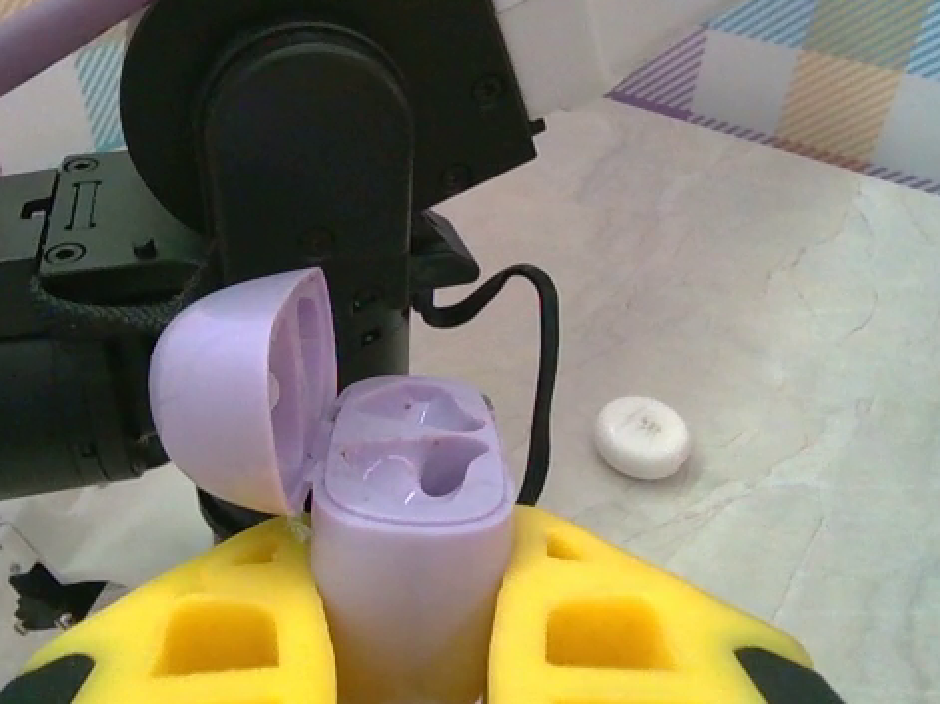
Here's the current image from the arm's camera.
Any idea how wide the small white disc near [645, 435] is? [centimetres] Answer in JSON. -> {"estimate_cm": 4.8}
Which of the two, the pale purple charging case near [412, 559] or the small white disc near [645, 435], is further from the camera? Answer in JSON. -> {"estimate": "small white disc"}
